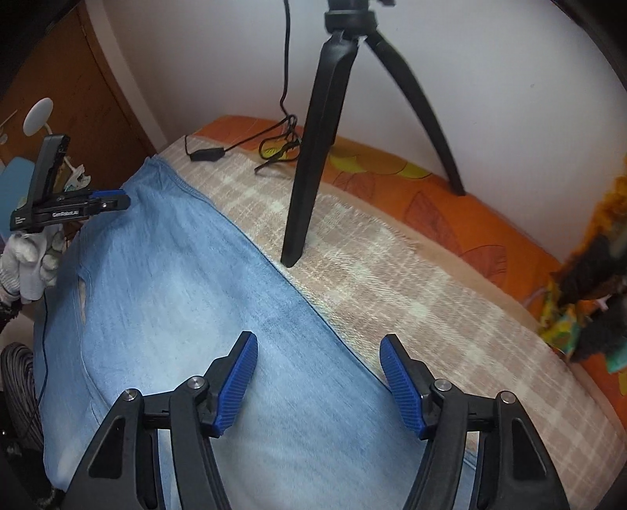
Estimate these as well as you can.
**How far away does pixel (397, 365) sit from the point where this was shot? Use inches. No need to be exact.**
About 4in.

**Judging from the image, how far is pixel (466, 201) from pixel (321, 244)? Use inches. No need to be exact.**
roughly 6in

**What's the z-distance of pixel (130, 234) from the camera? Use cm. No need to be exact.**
It's about 23cm away.

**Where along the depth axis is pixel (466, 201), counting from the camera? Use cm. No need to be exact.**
I'd say 20cm.

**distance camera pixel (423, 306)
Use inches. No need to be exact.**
6in.

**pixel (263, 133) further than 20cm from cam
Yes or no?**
yes

